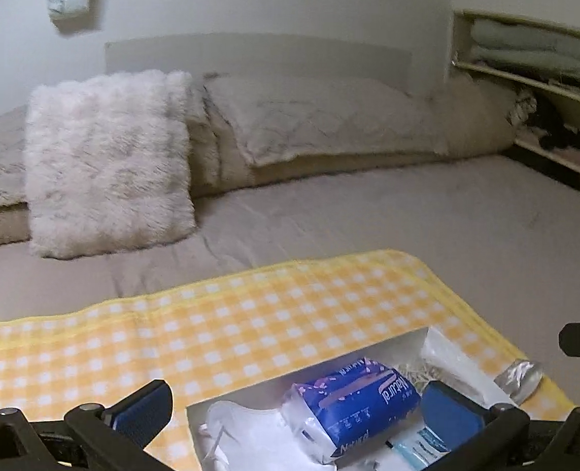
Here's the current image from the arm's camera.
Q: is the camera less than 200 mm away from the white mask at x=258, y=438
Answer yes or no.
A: No.
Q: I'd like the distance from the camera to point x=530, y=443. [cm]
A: 7.2 cm.
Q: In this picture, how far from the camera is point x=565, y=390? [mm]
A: 380 mm.
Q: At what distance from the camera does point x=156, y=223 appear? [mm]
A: 664 mm.
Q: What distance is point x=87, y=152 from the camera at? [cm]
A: 61.6 cm.
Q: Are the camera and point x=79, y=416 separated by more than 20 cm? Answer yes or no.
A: No.
